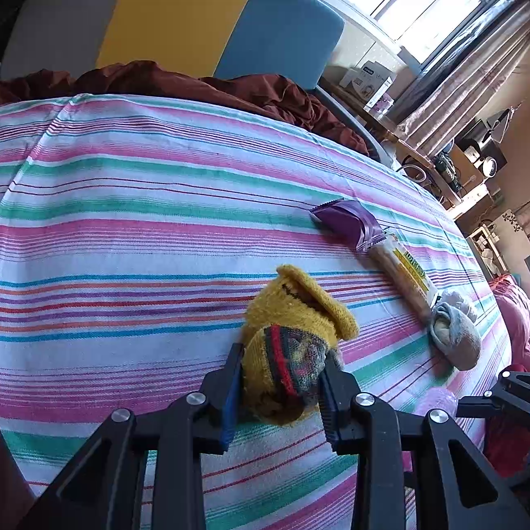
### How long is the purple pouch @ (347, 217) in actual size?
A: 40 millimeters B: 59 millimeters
B

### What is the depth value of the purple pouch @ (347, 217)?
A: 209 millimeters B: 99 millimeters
A

